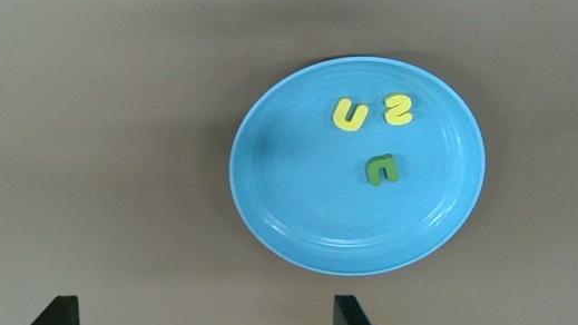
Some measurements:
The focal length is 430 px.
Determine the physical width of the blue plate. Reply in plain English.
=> Close to 19.4 cm.
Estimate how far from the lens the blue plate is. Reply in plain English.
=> 37.0 cm.
